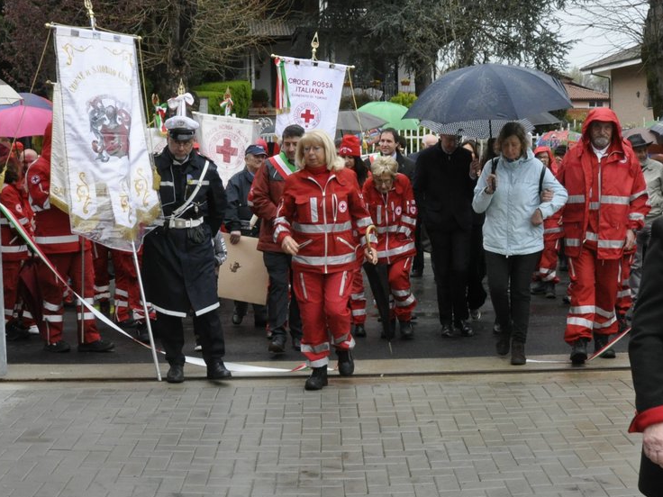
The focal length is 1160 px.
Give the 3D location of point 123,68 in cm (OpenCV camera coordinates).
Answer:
(-162, -141, 926)

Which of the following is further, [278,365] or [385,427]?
[278,365]

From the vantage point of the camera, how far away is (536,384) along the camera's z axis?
875cm

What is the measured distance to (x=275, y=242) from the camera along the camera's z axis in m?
10.4

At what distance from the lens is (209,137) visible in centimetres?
1407

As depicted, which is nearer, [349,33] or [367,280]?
[367,280]

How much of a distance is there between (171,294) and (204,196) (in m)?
0.79

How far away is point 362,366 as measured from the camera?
9.49 meters

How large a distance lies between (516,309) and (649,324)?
5922 mm

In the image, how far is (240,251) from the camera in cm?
1146

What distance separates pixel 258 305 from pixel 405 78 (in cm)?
2532

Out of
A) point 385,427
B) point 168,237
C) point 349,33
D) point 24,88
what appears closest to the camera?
point 385,427

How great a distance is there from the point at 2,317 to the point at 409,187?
426cm

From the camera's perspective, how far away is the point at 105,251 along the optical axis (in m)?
11.8

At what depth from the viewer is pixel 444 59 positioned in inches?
1317

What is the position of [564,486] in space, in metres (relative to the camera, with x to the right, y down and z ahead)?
(1.25, 1.28, 6.17)

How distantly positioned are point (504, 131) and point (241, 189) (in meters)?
3.08

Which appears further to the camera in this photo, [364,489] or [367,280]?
[367,280]

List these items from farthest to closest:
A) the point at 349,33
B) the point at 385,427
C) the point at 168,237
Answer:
1. the point at 349,33
2. the point at 168,237
3. the point at 385,427

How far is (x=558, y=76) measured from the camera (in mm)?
35616

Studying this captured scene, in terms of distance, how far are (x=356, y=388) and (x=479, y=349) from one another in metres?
2.09

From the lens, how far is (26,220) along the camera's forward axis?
11.2m

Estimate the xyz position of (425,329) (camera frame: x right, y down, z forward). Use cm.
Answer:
(97, 83, 1186)
